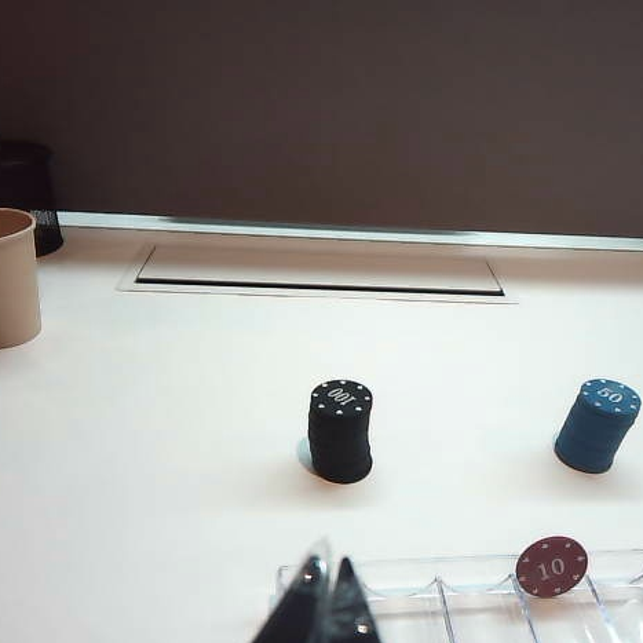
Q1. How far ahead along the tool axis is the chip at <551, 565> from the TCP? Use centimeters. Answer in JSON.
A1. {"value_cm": 15.8}

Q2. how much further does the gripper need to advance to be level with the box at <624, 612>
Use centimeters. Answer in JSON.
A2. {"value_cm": 15.2}

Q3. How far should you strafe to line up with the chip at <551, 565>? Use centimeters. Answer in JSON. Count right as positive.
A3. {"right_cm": 9.1}

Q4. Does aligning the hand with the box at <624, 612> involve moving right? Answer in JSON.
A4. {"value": true}

